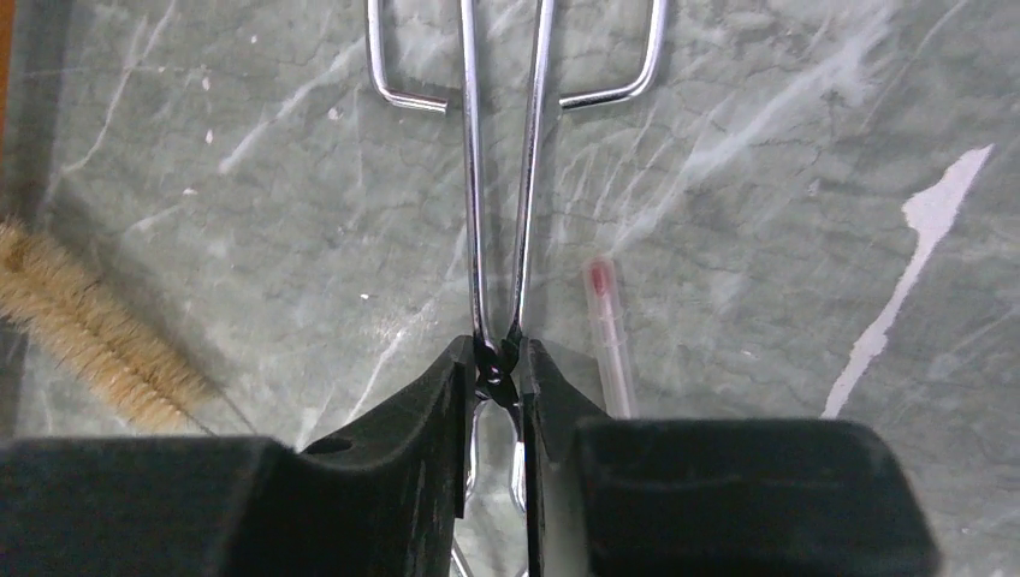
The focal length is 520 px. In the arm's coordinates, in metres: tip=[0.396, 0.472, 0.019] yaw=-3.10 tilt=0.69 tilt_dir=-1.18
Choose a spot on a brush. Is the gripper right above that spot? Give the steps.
Brush: at (96, 337)
Going straight down, the gripper lands at: (501, 349)
Gap right in the image ≈ -0.140 m
Gap up in the image ≈ -0.004 m
Image right, in the arm's axes = (cos(yaw), sin(yaw)) = (cos(-3.10), sin(-3.10)) = (-0.999, -0.042)
Image up, in the arm's axes = (-sin(yaw), cos(yaw)) = (0.042, -0.999)
Move = gap right · image right + gap up · image up = -0.140 · (-0.999, -0.042) + (-0.004) · (0.042, -0.999) = (0.140, 0.010) m
Target = tip + move = (0.396, 0.472) + (0.140, 0.010) = (0.536, 0.482) m
Distance to move = √(0.140² + 0.010²) = 0.140 m
Lined up (within 0.02 m)? 0.140 ≥ 0.02, so no
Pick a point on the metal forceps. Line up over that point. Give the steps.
Metal forceps: at (472, 180)
Going straight down, the gripper lands at: (501, 349)
Gap right in the image ≈ -0.007 m
Gap up in the image ≈ 0.047 m
Image right, in the arm's axes = (cos(yaw), sin(yaw)) = (cos(-3.10), sin(-3.10)) = (-0.999, -0.042)
Image up, in the arm's axes = (-sin(yaw), cos(yaw)) = (0.042, -0.999)
Move = gap right · image right + gap up · image up = -0.007 · (-0.999, -0.042) + 0.047 · (0.042, -0.999) = (0.009, -0.047) m
Target = tip + move = (0.396, 0.472) + (0.009, -0.047) = (0.405, 0.425) m
Distance to move = √(0.009² + (-0.047)²) = 0.048 m
Lined up to begin with (within 0.02 m)? 0.048 ≥ 0.02, so no
